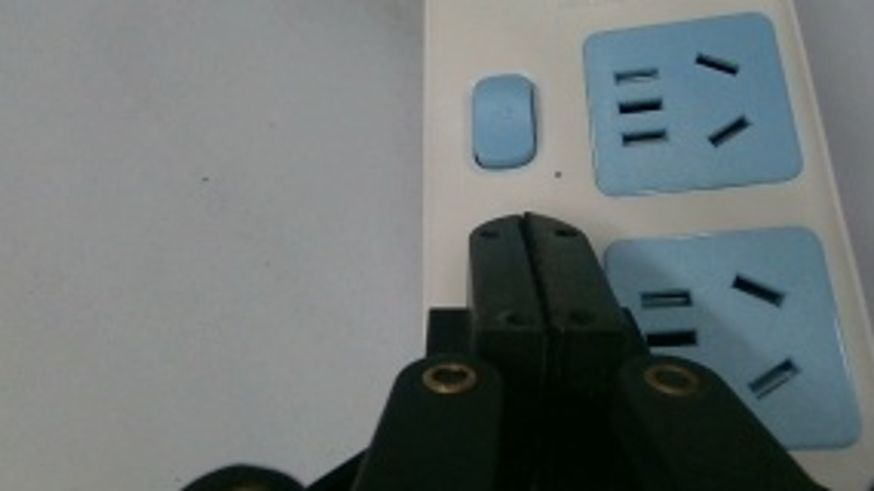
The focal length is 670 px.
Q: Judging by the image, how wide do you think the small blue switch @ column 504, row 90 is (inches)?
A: roughly 0.4in
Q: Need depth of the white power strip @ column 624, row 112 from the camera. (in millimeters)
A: roughly 120mm
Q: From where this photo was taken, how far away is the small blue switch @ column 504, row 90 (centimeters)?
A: roughly 12.4cm
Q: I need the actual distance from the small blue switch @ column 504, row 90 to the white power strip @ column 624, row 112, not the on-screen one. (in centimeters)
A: roughly 2.2cm
